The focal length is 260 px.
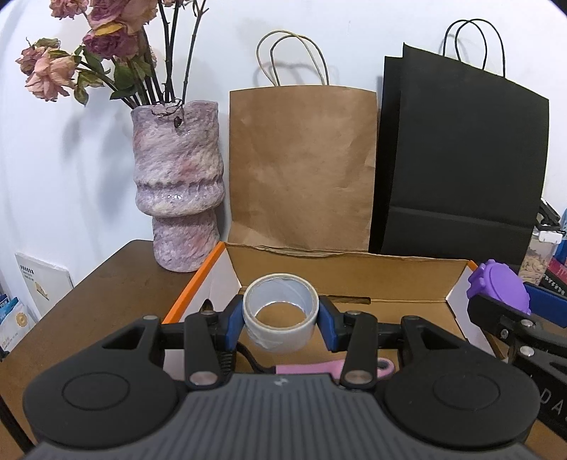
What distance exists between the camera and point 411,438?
0.036 meters

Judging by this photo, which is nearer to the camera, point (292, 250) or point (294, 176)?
point (292, 250)

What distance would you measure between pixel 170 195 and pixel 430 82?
1.141 feet

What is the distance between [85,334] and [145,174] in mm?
217

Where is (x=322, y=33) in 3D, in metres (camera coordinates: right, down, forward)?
(0.060, -0.307, 0.309)

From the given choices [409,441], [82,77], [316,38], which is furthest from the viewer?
[316,38]

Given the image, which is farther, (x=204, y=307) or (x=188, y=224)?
(x=188, y=224)

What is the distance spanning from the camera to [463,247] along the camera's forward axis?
29.6cm

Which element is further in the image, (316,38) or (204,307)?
(316,38)

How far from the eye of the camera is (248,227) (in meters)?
0.395

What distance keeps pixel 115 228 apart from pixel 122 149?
0.181 metres

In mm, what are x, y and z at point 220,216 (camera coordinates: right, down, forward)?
(-102, -33, 427)

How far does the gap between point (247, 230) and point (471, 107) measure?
35.9cm

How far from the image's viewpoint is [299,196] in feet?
1.139

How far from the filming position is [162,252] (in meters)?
0.368

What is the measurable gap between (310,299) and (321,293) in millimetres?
198

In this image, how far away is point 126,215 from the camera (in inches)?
19.22

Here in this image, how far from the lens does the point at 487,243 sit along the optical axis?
287 millimetres

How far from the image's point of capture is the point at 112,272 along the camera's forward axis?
1.179 ft

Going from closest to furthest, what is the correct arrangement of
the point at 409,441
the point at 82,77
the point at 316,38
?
1. the point at 409,441
2. the point at 82,77
3. the point at 316,38

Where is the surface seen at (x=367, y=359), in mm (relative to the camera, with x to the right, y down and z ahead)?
(25, 36, 69)

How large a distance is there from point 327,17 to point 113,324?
52.2 cm

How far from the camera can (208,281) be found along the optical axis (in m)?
0.260
